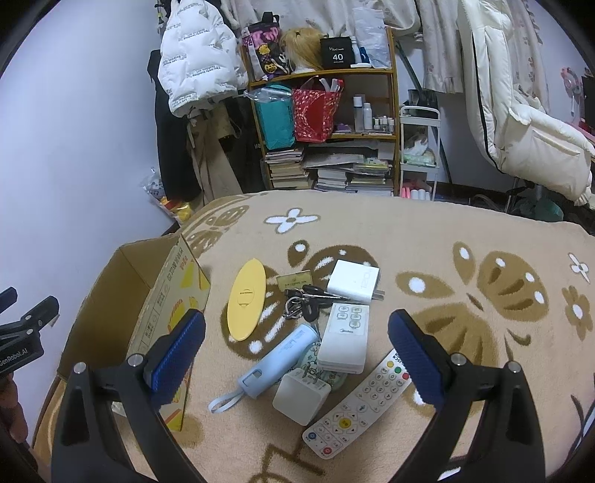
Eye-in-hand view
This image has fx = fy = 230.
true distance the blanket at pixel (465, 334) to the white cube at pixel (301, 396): 22 centimetres.
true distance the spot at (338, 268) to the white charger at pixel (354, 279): 3 centimetres.
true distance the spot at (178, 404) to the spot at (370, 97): 134 centimetres.
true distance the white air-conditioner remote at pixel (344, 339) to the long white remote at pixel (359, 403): 7 centimetres.
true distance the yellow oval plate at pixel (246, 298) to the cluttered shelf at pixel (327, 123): 87 centimetres.
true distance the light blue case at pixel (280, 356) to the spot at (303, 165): 103 centimetres.
